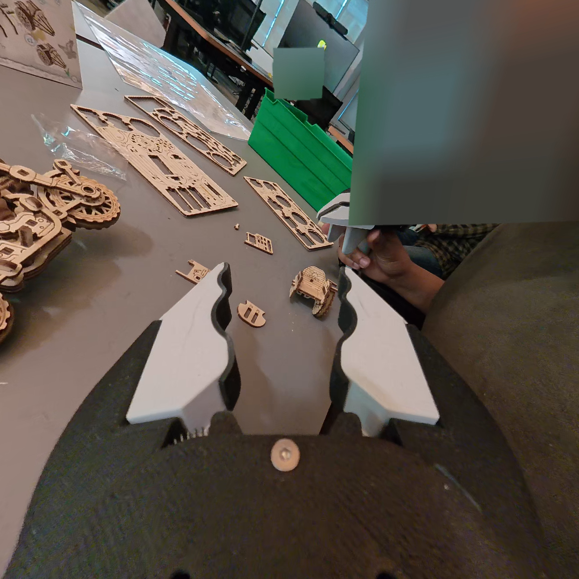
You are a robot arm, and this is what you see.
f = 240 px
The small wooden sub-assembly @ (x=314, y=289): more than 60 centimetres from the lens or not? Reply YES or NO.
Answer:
NO.
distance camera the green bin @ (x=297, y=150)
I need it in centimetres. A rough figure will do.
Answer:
It's 48 centimetres away.
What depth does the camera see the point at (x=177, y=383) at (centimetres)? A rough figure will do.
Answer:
7 centimetres or so.
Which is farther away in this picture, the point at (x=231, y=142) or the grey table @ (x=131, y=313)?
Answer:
That's the point at (x=231, y=142).
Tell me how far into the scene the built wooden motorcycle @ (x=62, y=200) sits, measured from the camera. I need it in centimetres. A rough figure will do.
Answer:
It's about 14 centimetres away.
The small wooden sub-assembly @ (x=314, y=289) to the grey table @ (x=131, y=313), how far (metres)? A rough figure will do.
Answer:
0.17 metres or so.
